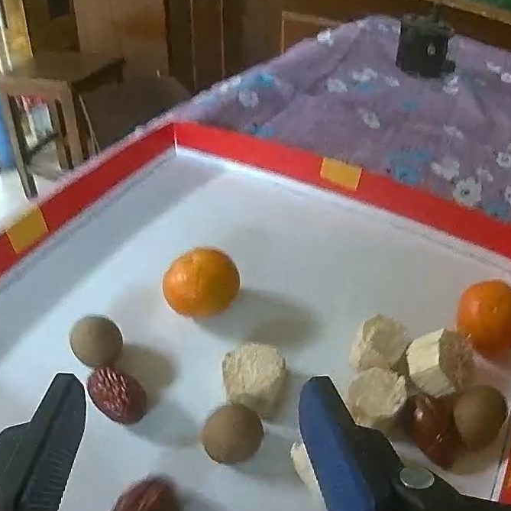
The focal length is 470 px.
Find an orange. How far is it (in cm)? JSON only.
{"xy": [202, 280], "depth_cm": 19.6}
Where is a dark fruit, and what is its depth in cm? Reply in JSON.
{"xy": [147, 508], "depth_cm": 14.0}
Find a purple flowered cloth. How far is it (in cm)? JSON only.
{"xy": [338, 98], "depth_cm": 40.1}
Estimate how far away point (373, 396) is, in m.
0.162
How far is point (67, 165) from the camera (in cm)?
157.9
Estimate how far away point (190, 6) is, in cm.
130.9
